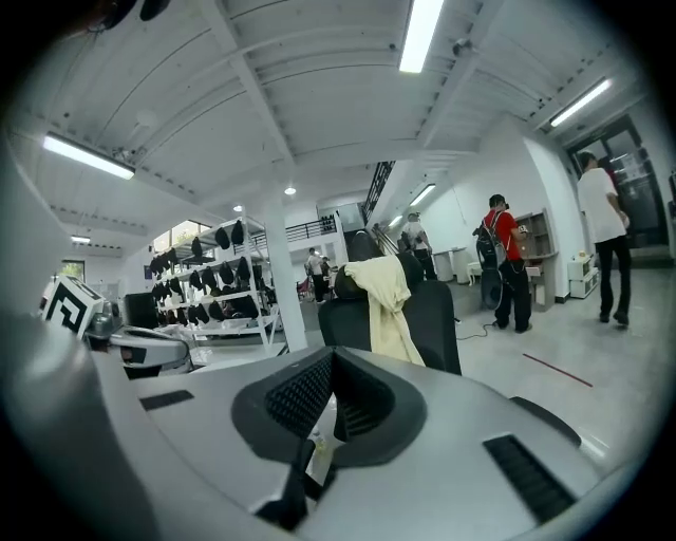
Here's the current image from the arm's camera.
Query: Let me know the depth of the surface at [224, 167]. A rough figure will do.
Result: Approximately 187 centimetres
Query: What's the as-the-crow-flies distance from the surface at [243, 163] to the surface at [412, 194]? A rough figure will do.
Result: Approximately 429 centimetres
Query: I want to know how far the surface at [412, 194] is from the camera. A rough figure will do.
Result: Approximately 419 centimetres
